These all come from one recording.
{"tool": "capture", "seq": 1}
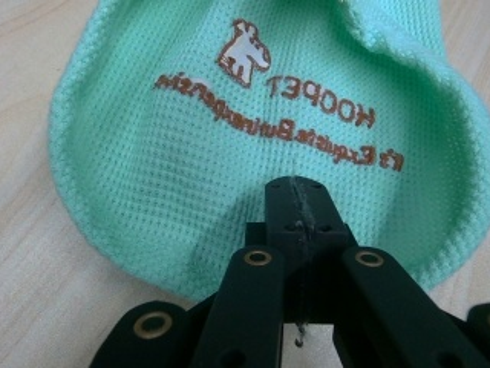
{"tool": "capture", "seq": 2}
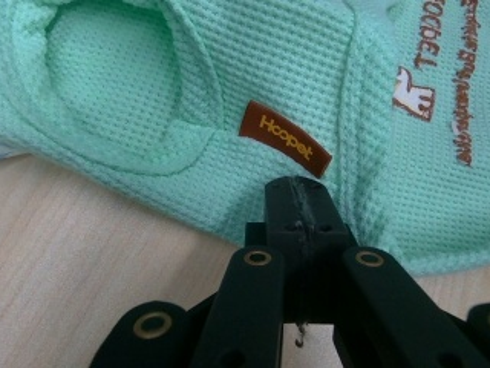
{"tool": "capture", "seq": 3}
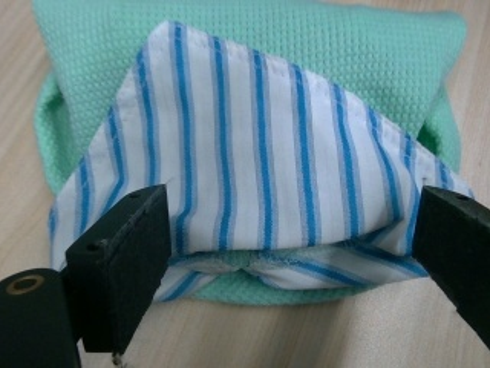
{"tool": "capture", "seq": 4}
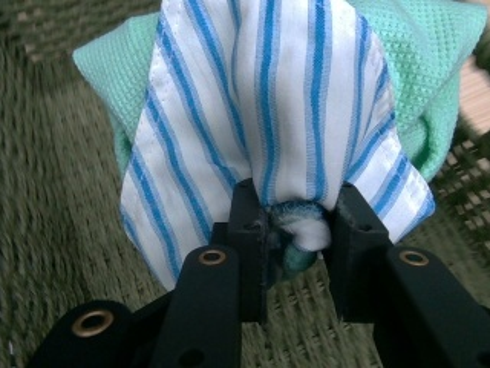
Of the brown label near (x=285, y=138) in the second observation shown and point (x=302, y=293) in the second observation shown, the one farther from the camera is the brown label near (x=285, y=138) in the second observation shown.
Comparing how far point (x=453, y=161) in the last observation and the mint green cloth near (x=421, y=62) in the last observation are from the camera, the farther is point (x=453, y=161) in the last observation.
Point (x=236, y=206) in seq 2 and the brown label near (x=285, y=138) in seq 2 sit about 1 in from each other.
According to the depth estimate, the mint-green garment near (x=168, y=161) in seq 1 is 4 in from the camera.
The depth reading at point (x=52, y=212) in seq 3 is 4 in.
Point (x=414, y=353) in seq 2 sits 2 in from the camera.
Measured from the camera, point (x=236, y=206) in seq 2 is 4 in away.
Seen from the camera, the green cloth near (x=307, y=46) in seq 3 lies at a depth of 4 in.
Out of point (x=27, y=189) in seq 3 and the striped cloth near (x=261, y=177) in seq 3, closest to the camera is the striped cloth near (x=261, y=177) in seq 3.
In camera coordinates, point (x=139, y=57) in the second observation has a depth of 5 in.
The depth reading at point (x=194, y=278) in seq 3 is 5 in.
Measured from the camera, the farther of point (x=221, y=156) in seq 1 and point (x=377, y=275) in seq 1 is point (x=221, y=156) in seq 1.
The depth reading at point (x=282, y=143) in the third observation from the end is 4 in.
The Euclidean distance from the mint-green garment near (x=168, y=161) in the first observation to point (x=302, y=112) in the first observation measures 2 in.
